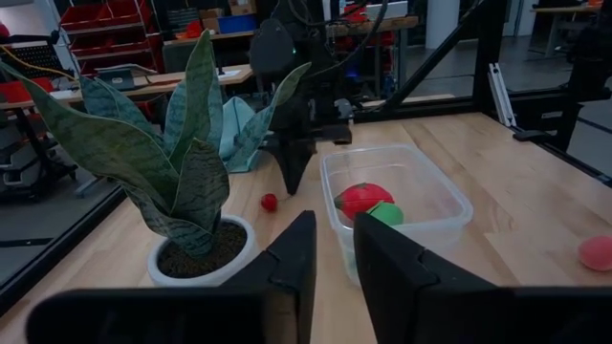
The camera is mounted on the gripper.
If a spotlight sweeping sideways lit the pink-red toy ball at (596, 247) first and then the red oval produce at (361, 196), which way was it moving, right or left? left
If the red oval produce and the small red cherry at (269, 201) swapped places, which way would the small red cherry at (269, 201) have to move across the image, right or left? right
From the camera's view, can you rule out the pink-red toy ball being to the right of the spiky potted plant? no
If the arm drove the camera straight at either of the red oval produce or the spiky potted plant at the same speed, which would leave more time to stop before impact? the red oval produce
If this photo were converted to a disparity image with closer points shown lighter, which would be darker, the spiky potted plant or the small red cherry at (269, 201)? the small red cherry
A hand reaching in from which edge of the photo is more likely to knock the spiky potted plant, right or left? left
